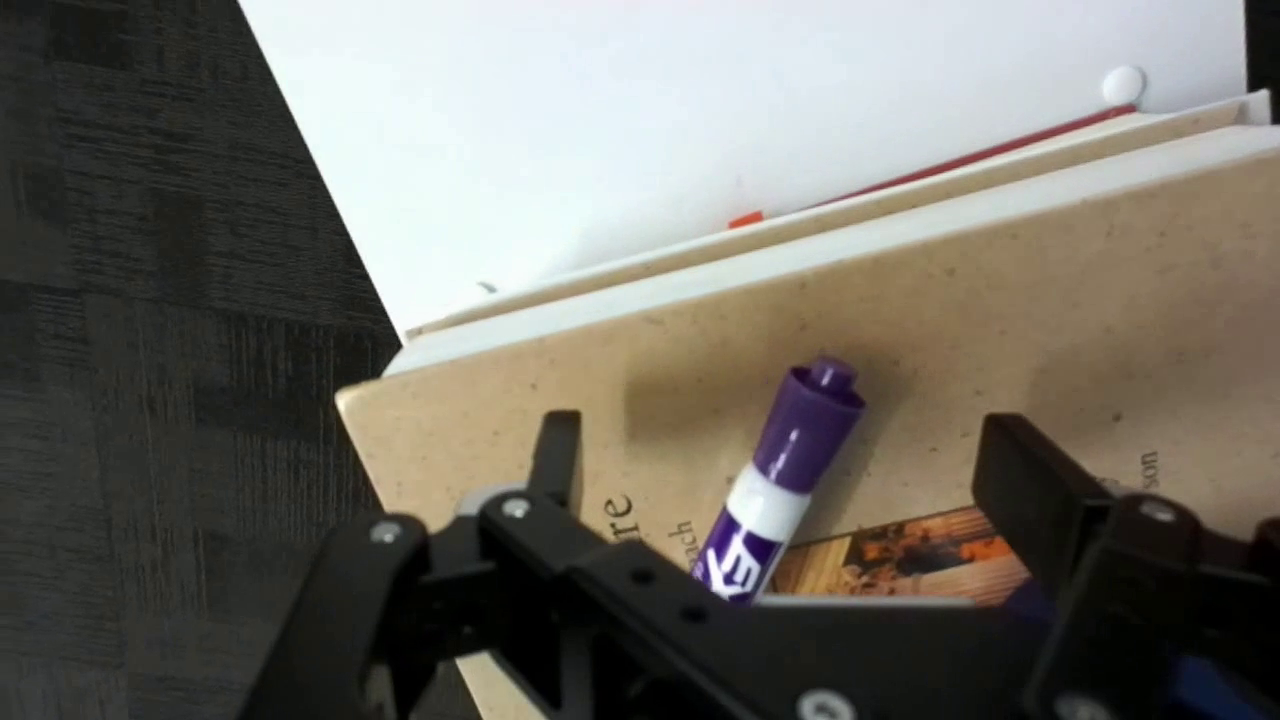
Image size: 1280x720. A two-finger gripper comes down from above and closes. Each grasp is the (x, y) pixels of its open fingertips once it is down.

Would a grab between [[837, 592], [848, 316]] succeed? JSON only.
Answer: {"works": false, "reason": "slips"}

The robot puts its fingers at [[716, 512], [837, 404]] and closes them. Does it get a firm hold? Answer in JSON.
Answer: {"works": false, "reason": "too_narrow"}

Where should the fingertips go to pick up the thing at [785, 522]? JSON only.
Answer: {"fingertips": [[699, 430], [848, 489]]}

